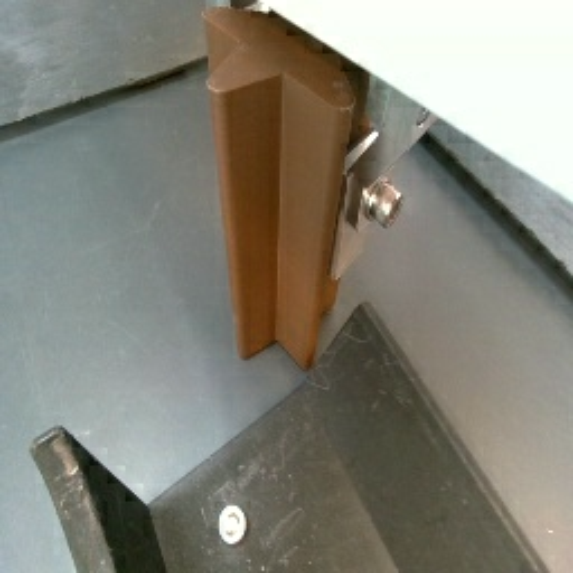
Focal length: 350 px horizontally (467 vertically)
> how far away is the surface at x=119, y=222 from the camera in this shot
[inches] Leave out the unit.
8
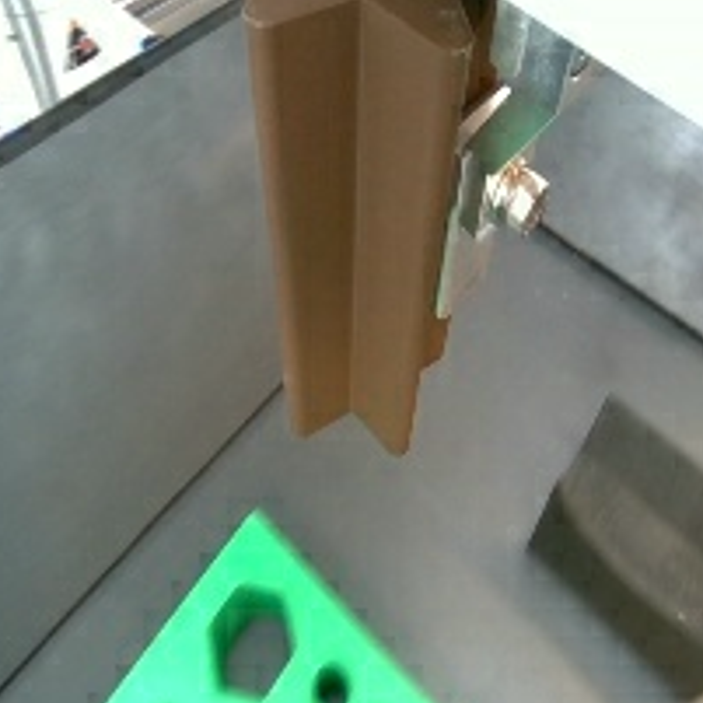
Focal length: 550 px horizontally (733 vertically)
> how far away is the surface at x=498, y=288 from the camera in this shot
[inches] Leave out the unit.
20
